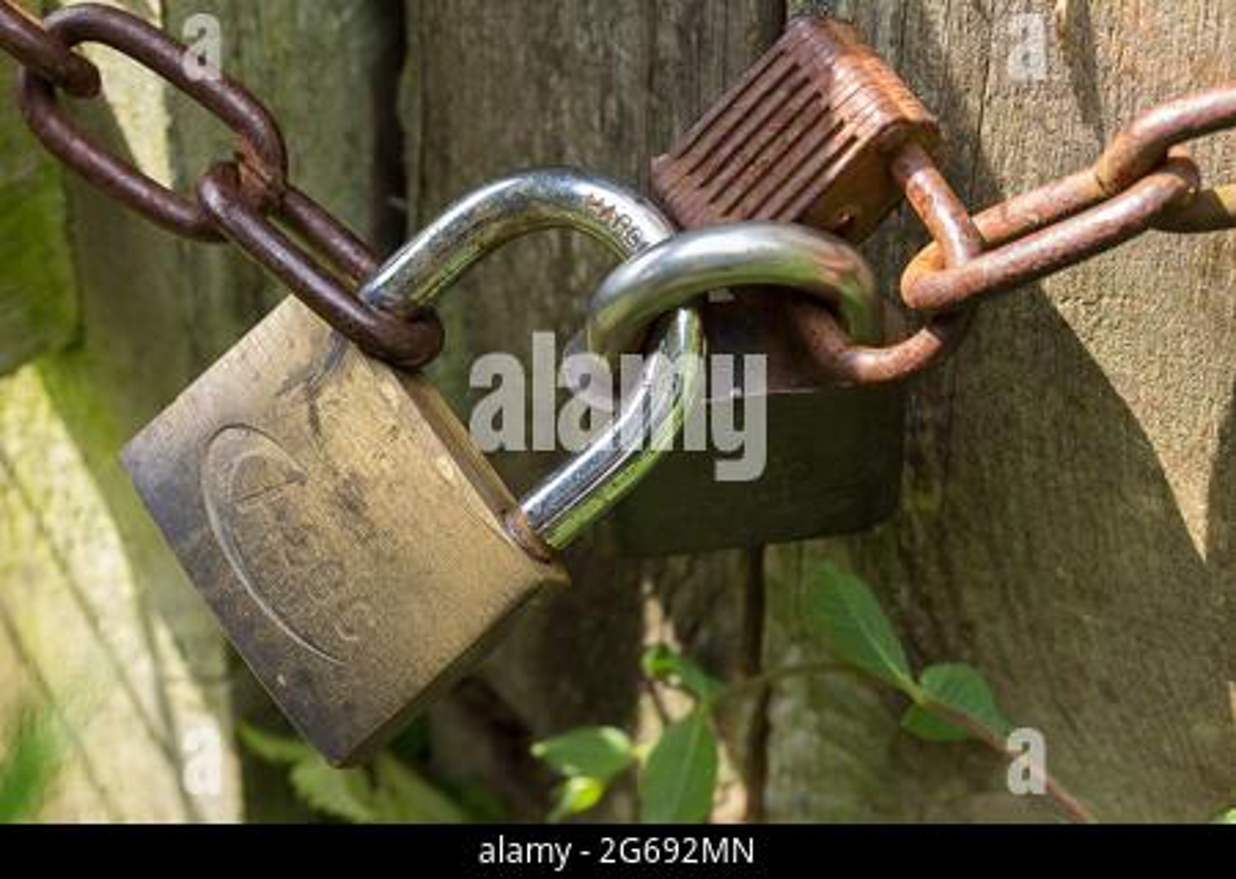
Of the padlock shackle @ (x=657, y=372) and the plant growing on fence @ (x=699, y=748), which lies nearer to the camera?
the padlock shackle
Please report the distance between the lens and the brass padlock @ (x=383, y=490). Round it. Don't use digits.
thirty-eight centimetres
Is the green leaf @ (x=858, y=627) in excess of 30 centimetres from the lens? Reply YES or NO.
YES
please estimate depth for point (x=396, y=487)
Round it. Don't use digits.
thirty-eight centimetres
